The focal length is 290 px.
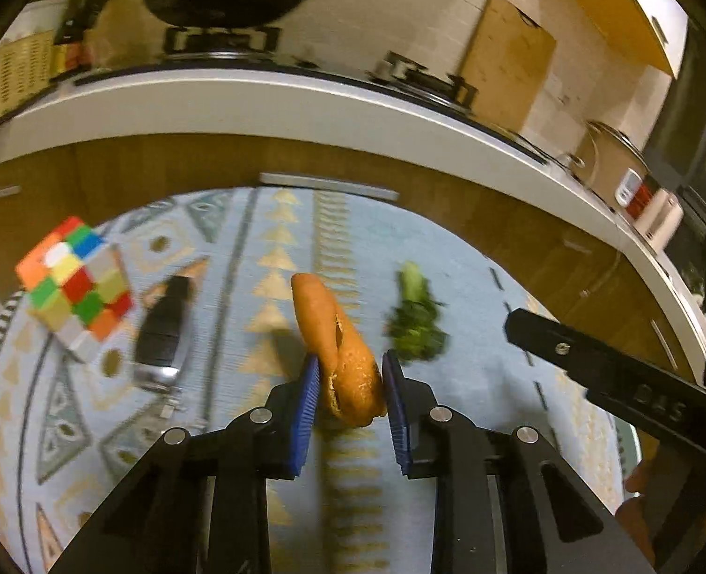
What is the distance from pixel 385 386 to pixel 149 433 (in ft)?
0.397

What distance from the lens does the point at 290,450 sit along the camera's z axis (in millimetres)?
66

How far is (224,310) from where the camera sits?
16.6 centimetres

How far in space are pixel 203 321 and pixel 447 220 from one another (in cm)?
31.0

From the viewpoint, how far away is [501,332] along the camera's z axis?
8.44 inches

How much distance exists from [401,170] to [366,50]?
0.599 metres

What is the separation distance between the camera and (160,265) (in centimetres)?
17.2

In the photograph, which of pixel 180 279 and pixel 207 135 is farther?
pixel 207 135

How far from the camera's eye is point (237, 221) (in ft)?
0.721

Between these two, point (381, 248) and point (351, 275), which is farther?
point (381, 248)

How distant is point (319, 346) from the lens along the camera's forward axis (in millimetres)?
118

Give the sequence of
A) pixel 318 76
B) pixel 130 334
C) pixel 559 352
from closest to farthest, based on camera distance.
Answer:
pixel 559 352 → pixel 130 334 → pixel 318 76

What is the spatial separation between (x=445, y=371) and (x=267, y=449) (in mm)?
141

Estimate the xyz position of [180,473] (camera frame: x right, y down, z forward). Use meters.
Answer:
(-0.042, 0.045, 0.050)

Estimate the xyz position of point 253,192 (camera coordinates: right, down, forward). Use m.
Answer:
(-0.093, -0.089, 0.249)

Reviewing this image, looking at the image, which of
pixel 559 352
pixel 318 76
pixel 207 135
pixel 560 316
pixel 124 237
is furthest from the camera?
pixel 560 316

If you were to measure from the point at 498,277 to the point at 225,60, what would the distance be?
40.0 centimetres

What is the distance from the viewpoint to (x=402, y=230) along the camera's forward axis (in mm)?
266

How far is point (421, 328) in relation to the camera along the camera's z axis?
0.187 metres

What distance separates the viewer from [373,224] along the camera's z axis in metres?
0.260

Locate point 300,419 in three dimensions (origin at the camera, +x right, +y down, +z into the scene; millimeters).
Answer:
(-15, 39, 78)

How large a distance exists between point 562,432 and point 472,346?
11.1 centimetres

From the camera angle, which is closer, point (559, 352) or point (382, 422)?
point (559, 352)
